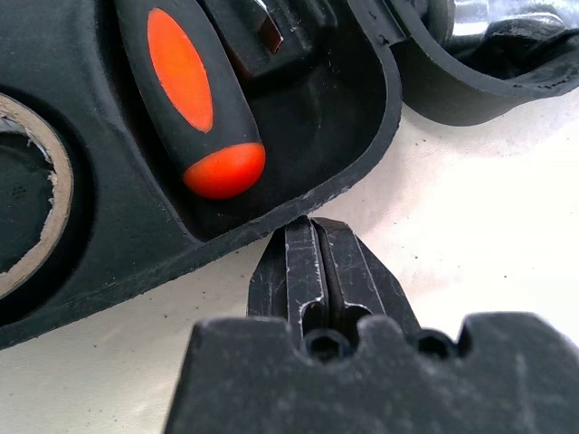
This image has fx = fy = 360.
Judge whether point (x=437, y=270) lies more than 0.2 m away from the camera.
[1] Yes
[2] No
[2] No
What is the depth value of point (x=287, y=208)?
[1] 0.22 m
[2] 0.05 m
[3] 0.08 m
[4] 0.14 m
[3] 0.08 m
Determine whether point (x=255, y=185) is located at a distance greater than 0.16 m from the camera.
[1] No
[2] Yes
[1] No
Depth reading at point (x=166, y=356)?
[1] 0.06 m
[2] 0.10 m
[2] 0.10 m
